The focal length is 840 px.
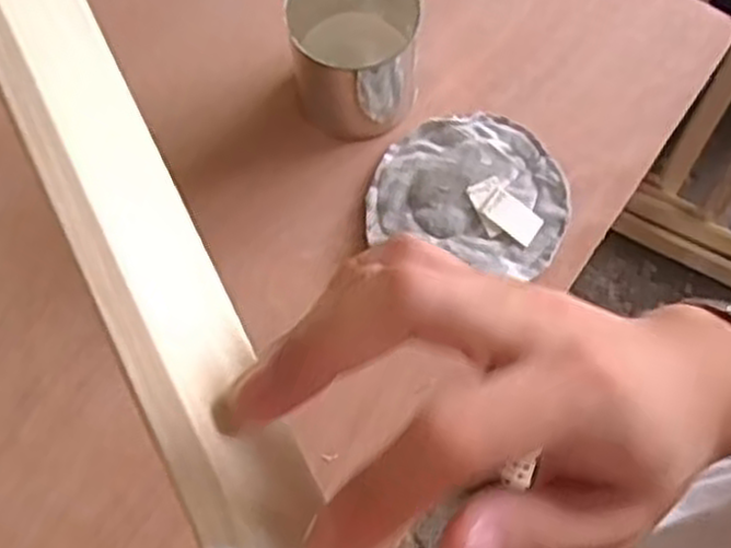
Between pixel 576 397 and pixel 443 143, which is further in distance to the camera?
pixel 443 143

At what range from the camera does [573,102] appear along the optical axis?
27.38 inches

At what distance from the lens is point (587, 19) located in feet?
2.378

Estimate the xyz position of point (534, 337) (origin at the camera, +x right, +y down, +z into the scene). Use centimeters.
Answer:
(4.4, 1.6, 22.2)

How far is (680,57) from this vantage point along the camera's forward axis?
27.87 inches

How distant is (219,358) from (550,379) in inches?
3.89

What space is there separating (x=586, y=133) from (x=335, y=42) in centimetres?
21.9

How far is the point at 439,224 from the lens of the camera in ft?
2.136

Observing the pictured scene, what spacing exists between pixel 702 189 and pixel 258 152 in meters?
1.010

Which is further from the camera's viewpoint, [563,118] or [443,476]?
[563,118]

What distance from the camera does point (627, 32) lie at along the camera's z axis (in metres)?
0.720

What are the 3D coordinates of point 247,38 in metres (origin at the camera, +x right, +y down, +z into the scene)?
(-0.103, -0.206, 0.727)

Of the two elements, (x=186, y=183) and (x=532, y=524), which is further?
(x=186, y=183)

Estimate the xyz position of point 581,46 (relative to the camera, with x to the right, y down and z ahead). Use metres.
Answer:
(0.187, -0.197, 0.717)

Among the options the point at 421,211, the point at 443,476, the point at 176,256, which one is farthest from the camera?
the point at 421,211

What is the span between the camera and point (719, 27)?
711 millimetres

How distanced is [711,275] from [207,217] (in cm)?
102.6

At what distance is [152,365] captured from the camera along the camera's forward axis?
9.13 inches

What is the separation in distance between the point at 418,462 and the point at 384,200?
47.4cm

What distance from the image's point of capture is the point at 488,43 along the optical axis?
707 mm

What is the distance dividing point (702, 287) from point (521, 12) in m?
0.847

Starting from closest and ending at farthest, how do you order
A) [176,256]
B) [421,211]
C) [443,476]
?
1. [443,476]
2. [176,256]
3. [421,211]

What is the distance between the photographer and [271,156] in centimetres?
68.9
